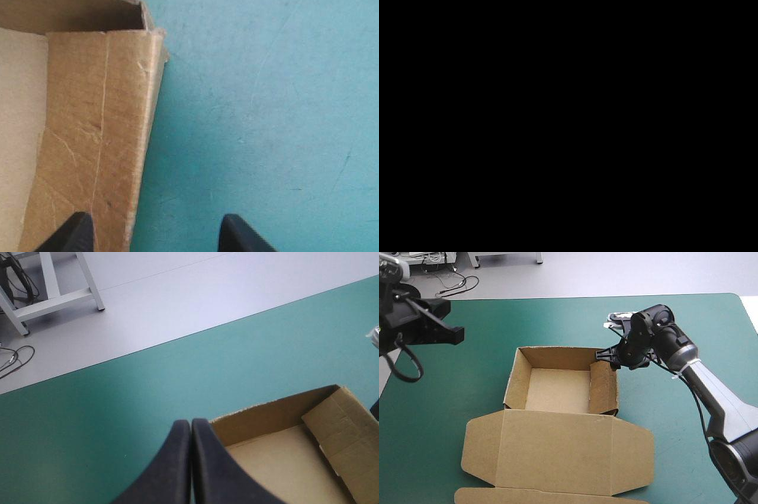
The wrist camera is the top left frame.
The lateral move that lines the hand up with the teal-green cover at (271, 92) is 7.7 cm right.
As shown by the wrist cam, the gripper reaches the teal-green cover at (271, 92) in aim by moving up.
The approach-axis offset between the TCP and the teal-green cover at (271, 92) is 13.5 cm.
